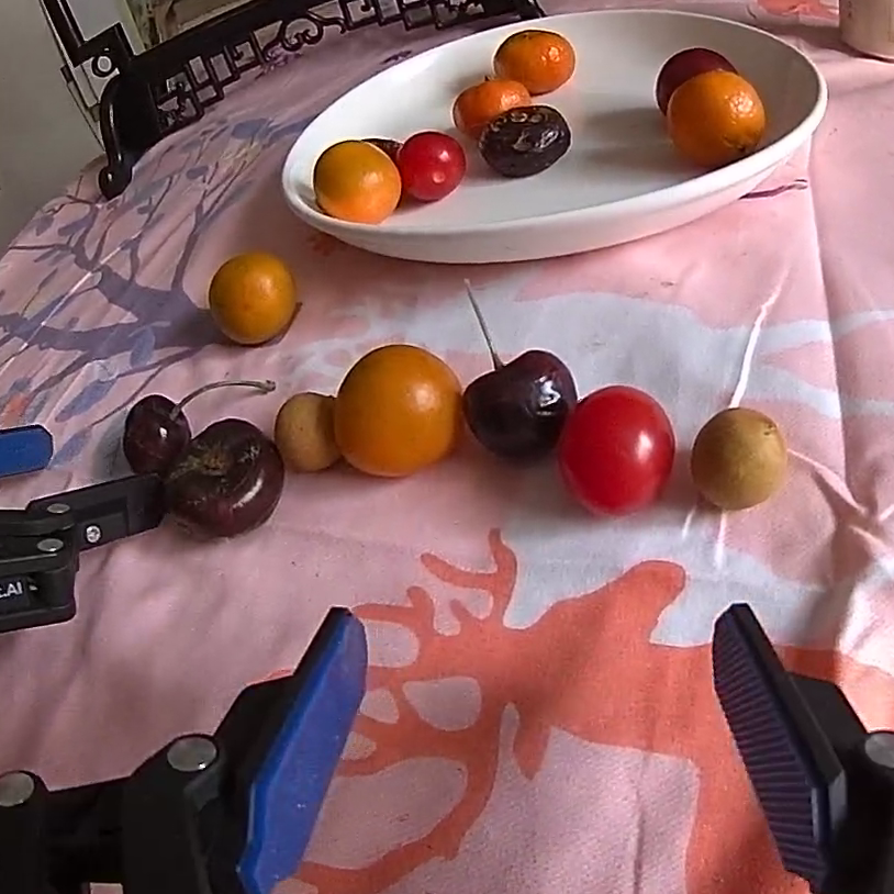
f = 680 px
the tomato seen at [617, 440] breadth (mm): 28
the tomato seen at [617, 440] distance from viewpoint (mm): 158
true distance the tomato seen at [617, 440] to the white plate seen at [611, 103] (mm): 239
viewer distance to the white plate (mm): 319
